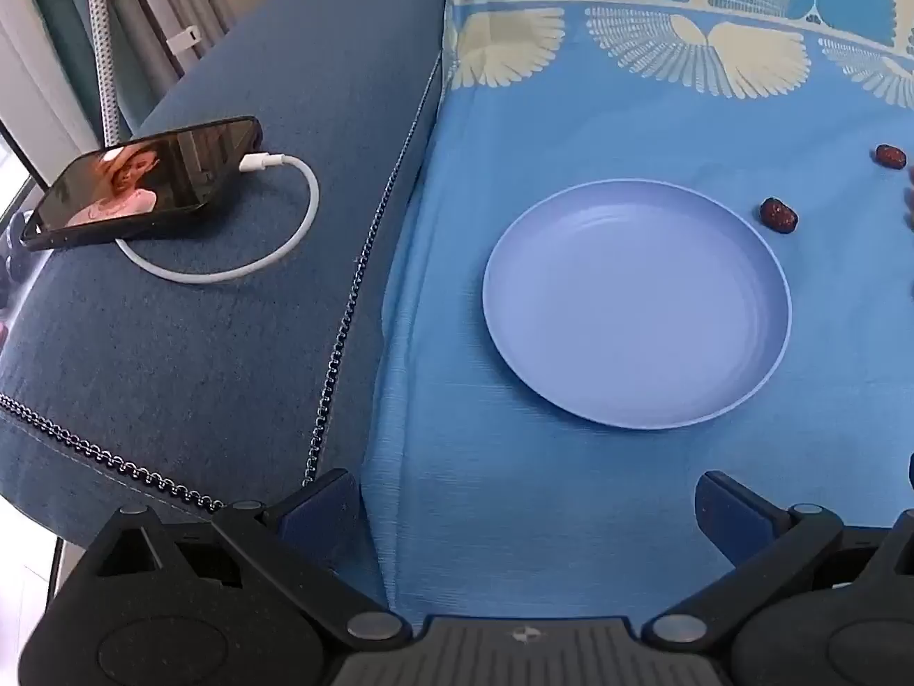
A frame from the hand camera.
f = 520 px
A list of the two items meant to run from right to left was accidentally written left to right. Which item heads that mistaken list, the phone at (140, 186) or the dark red date at (776, 215)?
a) the dark red date
b) the phone

b

To make the phone at (140, 186)'s bounding box enclose the dark red date at (776, 215) as well, do you extend it on the right or left side?
a) left
b) right

b

A rope from the camera is just long enough to reach the dark red date at (776, 215). Would it reach the phone at (140, 186) too?
a) no
b) yes

b

